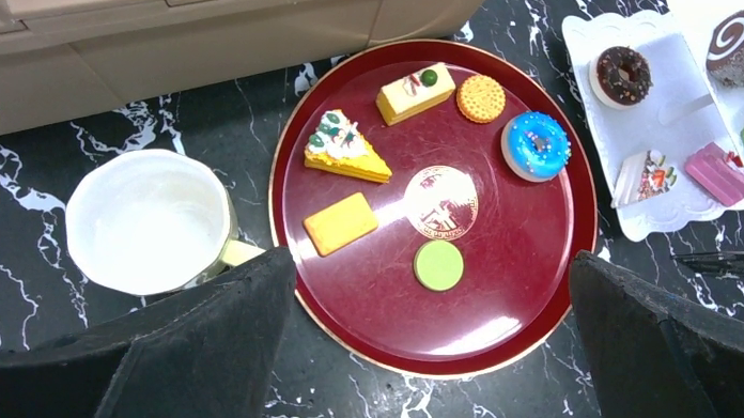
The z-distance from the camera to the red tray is 44.7 cm.
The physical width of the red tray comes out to 30.1 cm.
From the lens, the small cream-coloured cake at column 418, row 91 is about 40.3 cm away.
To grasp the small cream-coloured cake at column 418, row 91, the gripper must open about 3.3 cm.
